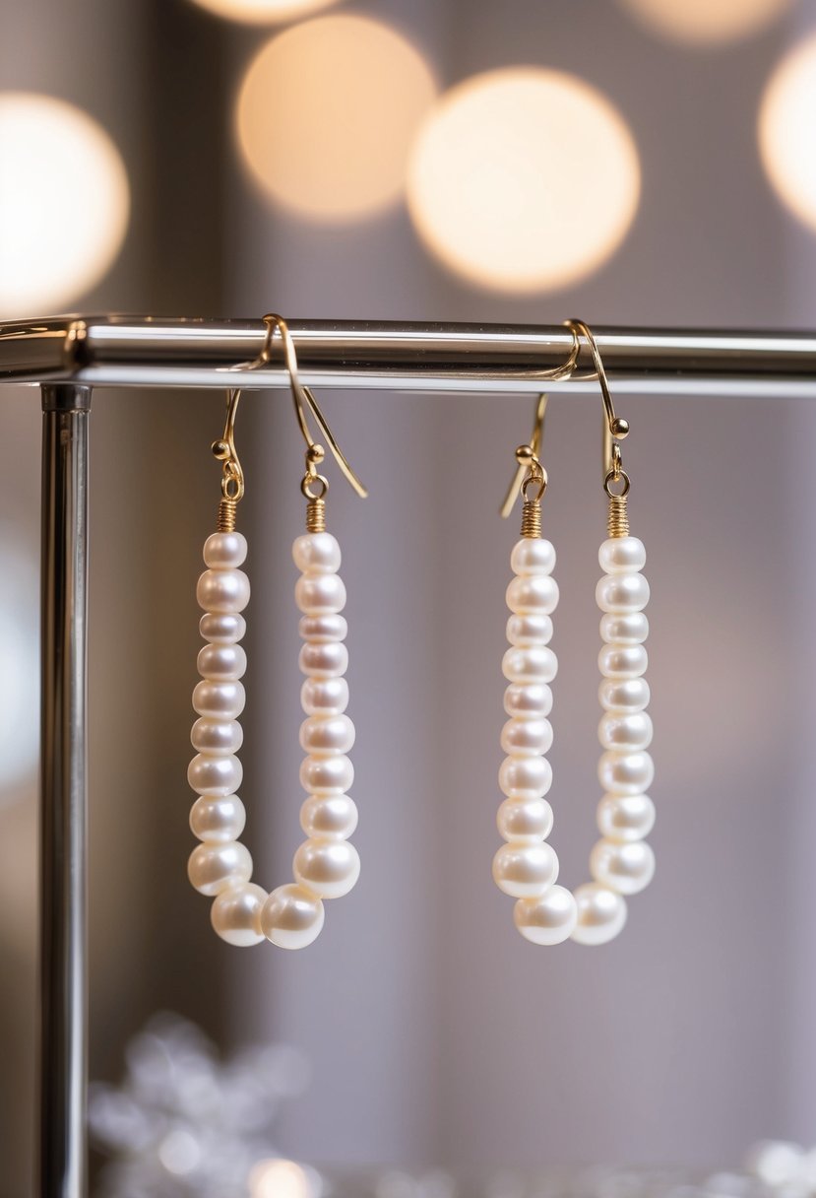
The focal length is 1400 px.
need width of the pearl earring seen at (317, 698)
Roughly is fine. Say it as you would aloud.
fourteen millimetres
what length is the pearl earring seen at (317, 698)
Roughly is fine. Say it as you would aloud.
fifty-five millimetres
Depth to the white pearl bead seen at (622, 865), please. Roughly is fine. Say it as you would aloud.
one hundred thirty-two millimetres
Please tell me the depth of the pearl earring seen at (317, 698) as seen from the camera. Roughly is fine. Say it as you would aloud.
one hundred twenty-six millimetres
